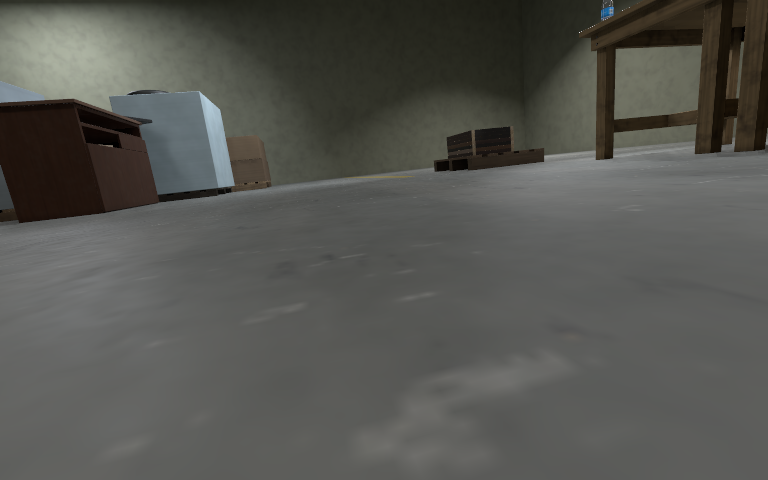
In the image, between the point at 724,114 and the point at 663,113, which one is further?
the point at 663,113

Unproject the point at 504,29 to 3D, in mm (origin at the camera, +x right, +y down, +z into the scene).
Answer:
(2688, -4696, 7776)

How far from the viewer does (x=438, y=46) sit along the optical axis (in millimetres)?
7492

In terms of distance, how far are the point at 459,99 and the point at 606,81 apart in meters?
6.099

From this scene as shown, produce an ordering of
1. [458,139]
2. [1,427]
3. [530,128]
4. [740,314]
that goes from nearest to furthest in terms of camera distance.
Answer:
[1,427], [740,314], [458,139], [530,128]

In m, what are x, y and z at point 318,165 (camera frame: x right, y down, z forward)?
(-1.375, -1.564, 7.317)

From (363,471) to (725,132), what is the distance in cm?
339.9

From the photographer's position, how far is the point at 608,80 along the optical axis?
211.9cm

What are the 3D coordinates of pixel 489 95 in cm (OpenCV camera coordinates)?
(240.8, -329.8, 795.5)

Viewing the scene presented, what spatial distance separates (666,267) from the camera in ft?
0.882

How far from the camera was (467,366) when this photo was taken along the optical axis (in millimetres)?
169

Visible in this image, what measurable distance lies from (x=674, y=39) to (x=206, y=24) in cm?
714.5

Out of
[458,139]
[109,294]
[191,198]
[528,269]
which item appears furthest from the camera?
[191,198]

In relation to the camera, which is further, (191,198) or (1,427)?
(191,198)

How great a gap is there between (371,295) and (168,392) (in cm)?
14.6

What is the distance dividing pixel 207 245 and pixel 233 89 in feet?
23.710

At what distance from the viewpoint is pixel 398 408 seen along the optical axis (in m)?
0.145

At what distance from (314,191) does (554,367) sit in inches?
85.46

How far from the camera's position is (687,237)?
13.42 inches

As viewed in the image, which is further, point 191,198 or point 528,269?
point 191,198

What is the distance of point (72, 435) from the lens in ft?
0.494

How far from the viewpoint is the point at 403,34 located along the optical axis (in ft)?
23.873

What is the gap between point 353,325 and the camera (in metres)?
0.228
